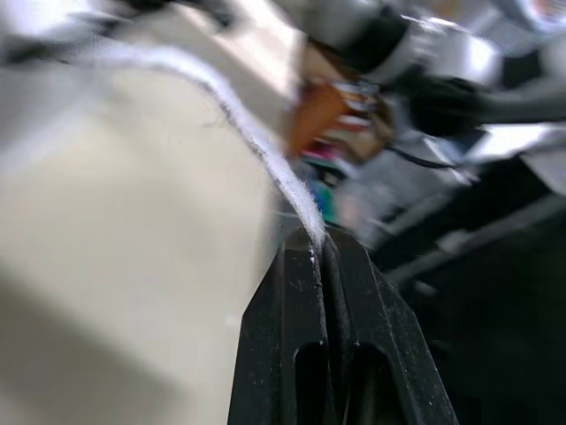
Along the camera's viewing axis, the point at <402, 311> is 0.066 m out.
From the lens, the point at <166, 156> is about 0.167 m away.
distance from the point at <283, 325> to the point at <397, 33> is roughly 0.249 m
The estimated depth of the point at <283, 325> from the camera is 0.060 m.
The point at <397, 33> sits 0.245 m from the camera.
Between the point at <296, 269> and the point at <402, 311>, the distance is 0.022 m.
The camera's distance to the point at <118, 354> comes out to 0.112 m.
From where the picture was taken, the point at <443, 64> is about 0.255 m away.
